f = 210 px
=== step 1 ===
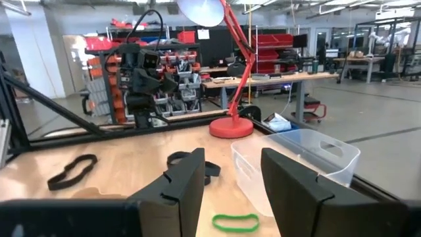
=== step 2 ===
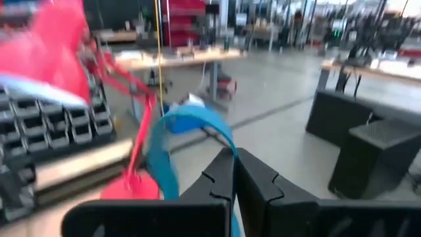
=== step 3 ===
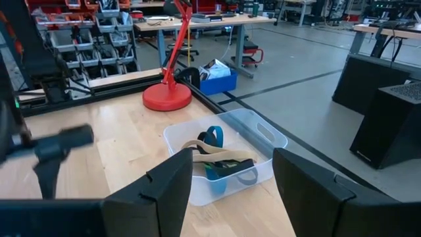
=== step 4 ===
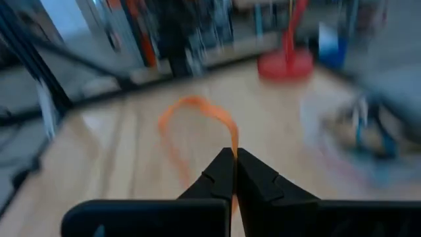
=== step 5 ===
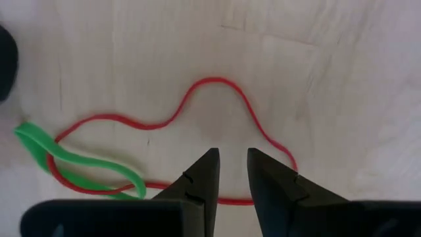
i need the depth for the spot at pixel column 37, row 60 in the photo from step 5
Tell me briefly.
0.10 m, roughly.
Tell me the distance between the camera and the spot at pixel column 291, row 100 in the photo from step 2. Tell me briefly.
About 3.32 m from the camera.
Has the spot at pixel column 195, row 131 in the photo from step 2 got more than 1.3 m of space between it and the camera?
yes
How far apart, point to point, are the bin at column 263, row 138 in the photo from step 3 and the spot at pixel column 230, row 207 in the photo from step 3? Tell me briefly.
~0.16 m
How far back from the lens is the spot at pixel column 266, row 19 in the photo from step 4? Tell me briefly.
Depth: 3.21 m.
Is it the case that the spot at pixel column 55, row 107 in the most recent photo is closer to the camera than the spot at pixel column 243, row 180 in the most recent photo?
yes
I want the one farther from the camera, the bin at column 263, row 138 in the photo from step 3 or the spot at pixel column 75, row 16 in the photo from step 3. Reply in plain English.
Probably the spot at pixel column 75, row 16 in the photo from step 3.
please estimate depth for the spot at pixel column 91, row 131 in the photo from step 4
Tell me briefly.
The depth is 0.53 m.
